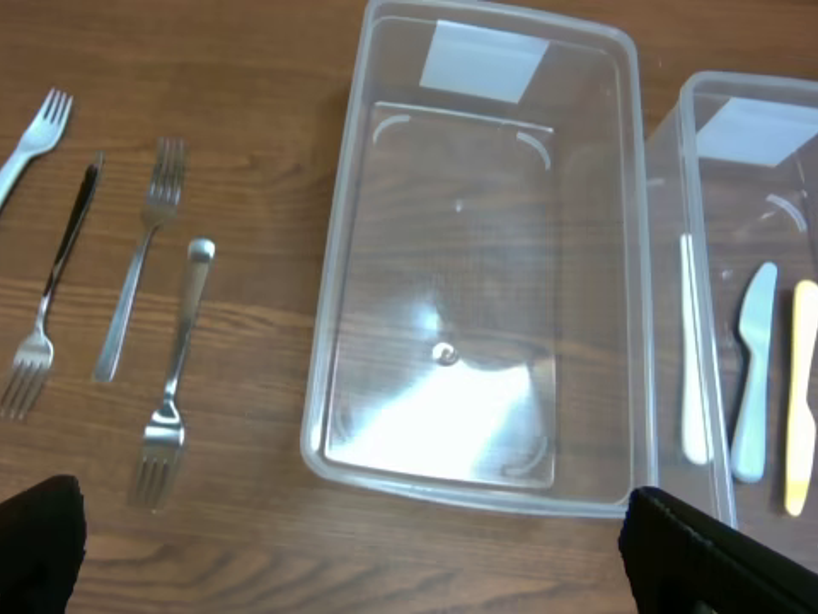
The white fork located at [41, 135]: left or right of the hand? left
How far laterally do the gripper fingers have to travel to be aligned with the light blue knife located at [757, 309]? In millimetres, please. right 302 millimetres
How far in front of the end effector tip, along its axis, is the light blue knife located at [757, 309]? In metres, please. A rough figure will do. approx. 0.30 metres
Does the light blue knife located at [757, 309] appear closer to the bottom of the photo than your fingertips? no
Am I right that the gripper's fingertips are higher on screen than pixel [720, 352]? no
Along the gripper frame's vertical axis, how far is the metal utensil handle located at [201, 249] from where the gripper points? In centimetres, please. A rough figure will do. down 7 centimetres
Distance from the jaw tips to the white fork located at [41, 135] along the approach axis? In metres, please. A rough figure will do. approx. 0.36 metres
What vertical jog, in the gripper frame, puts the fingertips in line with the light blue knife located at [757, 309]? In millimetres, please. down 110 millimetres
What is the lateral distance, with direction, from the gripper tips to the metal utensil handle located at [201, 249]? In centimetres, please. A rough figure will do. left 11 centimetres
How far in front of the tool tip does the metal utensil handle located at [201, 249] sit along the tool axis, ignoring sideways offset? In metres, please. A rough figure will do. approx. 0.31 metres
